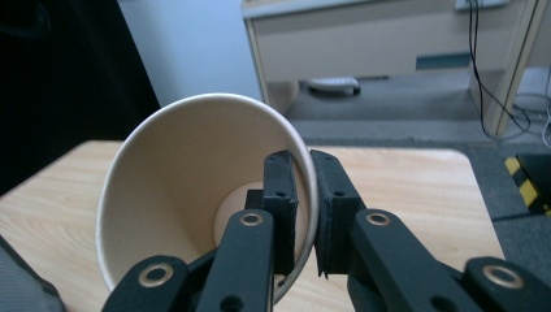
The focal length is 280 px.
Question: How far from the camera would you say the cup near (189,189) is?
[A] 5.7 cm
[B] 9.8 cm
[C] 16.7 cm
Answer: C

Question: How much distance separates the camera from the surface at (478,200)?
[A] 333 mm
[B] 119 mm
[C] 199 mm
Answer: A

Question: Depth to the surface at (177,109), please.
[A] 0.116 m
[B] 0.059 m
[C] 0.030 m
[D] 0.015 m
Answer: A

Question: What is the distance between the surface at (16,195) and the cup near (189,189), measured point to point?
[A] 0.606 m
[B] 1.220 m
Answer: A

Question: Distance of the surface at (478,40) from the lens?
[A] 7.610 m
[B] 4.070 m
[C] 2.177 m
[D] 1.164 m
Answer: D

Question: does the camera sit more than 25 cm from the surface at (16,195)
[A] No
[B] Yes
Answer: B

